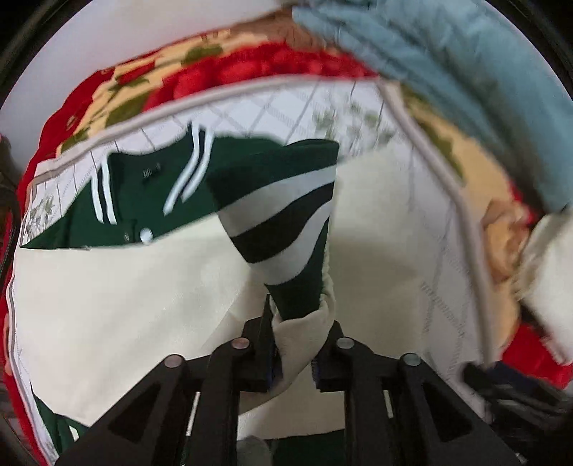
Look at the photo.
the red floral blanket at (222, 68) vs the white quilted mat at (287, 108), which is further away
red floral blanket
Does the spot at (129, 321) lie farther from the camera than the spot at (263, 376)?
yes
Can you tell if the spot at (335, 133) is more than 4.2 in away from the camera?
yes
